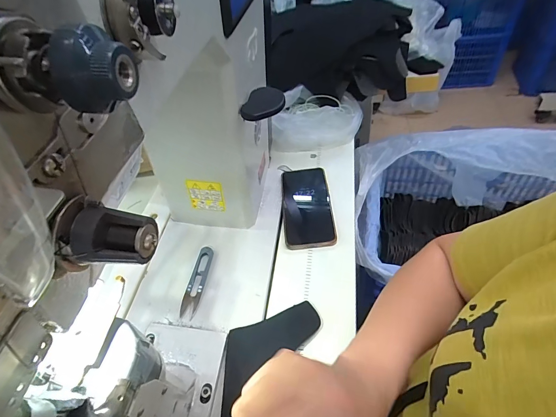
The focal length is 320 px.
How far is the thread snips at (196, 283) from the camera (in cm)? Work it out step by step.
Edge pixels: (208, 246), (182, 319)
Actual size parallel to the image plane ~ 10.5 cm
Apparent size = sqrt((208 - 182)**2 + (319 - 246)**2) = 77 px
Distance from the camera = focal length * actual size / apparent size = 320 * 10.5 / 77 = 43.6 cm
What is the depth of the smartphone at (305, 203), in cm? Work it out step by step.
Edge pixels: (303, 169), (312, 247)
Actual size parallel to the image plane ~ 12.6 cm
Apparent size = sqrt((312 - 303)**2 + (247 - 169)**2) = 79 px
Distance from the camera = focal length * actual size / apparent size = 320 * 12.6 / 79 = 51.0 cm
